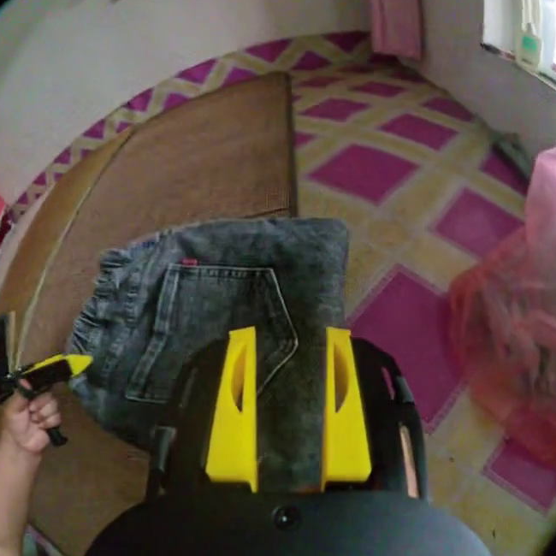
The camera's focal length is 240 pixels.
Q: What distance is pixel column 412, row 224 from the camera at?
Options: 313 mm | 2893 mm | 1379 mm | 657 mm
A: 313 mm
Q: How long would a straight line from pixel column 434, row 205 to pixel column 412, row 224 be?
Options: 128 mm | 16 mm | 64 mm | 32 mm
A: 64 mm
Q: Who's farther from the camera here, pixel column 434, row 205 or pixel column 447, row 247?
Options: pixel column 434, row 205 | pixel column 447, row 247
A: pixel column 434, row 205
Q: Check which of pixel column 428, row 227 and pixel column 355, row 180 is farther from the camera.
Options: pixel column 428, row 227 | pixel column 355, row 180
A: pixel column 355, row 180
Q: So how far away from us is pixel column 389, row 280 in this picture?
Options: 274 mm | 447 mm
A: 274 mm
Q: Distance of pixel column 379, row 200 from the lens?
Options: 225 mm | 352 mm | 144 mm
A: 352 mm
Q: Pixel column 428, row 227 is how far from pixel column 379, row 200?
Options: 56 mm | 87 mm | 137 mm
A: 87 mm
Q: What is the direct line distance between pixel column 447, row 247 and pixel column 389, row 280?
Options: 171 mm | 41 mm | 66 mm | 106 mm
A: 106 mm
